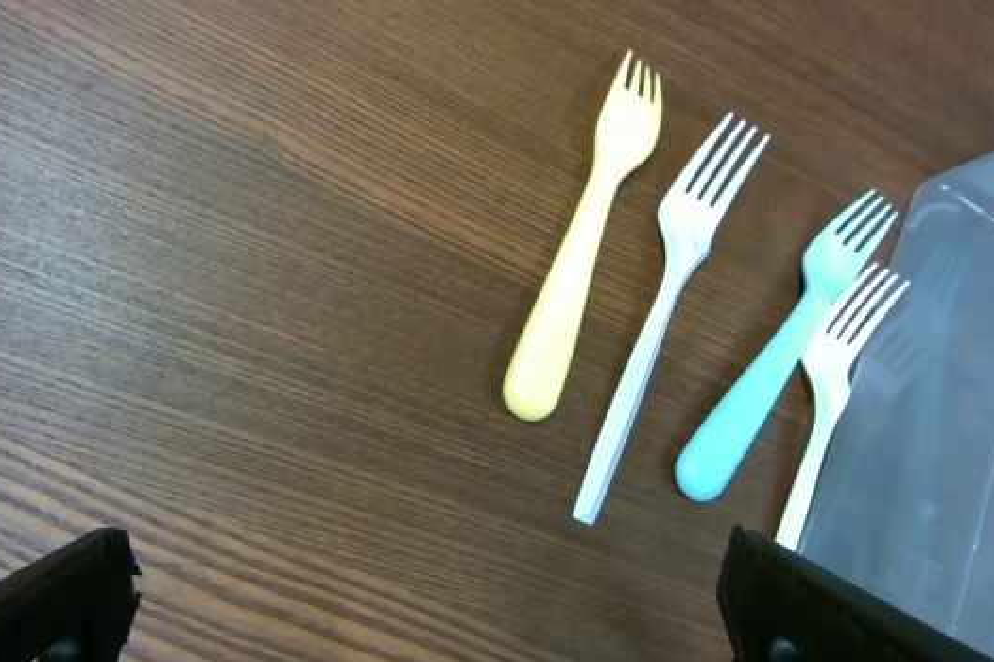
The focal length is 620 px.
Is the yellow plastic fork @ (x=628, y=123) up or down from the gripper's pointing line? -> up
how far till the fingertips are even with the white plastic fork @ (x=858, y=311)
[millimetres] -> around 177 millimetres
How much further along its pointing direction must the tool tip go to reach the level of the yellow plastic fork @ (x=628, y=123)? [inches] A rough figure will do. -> around 7 inches
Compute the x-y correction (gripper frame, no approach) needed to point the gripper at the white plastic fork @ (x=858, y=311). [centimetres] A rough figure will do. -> right by 19 centimetres, down by 3 centimetres
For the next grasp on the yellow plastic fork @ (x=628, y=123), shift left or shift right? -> right
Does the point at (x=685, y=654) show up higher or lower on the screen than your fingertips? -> lower
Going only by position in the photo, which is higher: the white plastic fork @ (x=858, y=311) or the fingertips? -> the white plastic fork @ (x=858, y=311)
